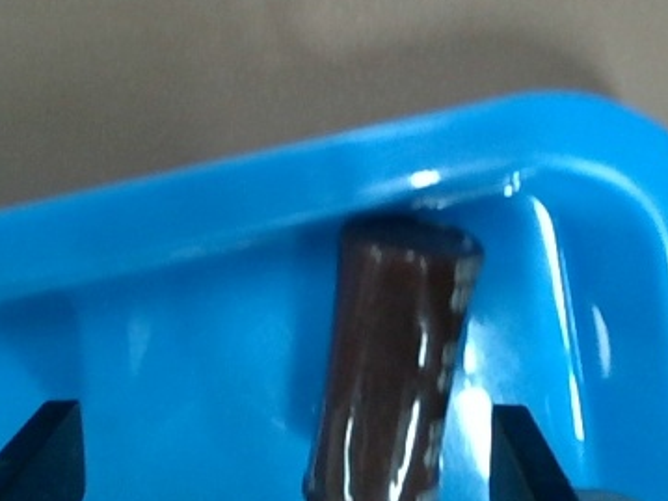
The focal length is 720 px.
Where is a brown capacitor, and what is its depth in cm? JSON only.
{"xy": [391, 382], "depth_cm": 13.7}
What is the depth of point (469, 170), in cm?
12.7
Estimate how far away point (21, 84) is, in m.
0.152
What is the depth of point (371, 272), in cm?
13.4
